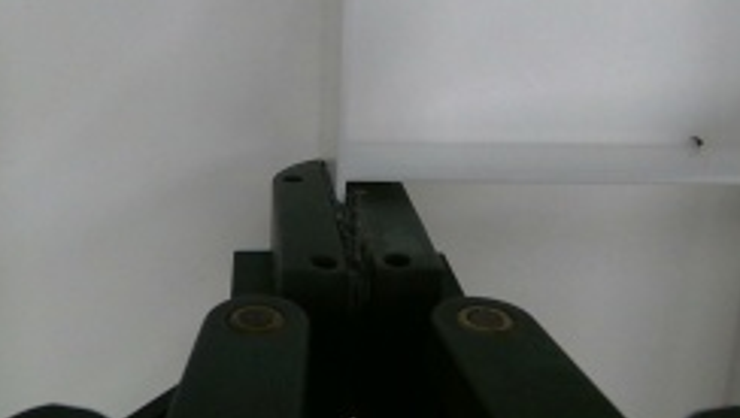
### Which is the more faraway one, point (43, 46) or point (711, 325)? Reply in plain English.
Point (711, 325) is further away.

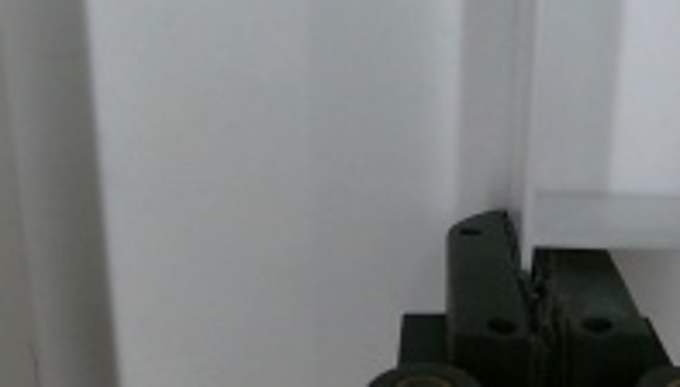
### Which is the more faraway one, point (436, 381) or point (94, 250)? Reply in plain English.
Point (94, 250) is further away.

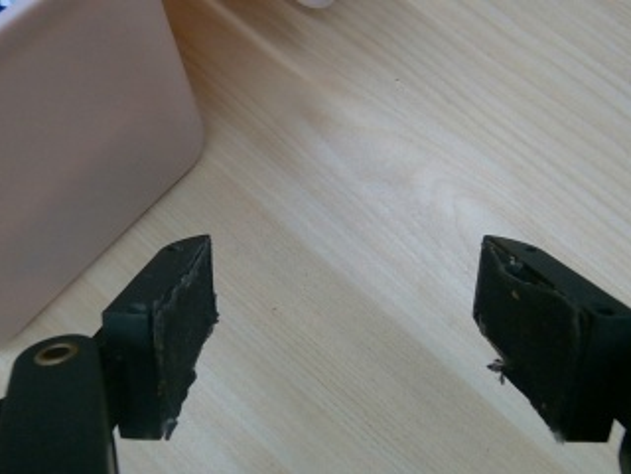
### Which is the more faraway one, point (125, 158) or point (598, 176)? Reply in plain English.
Point (598, 176) is further away.

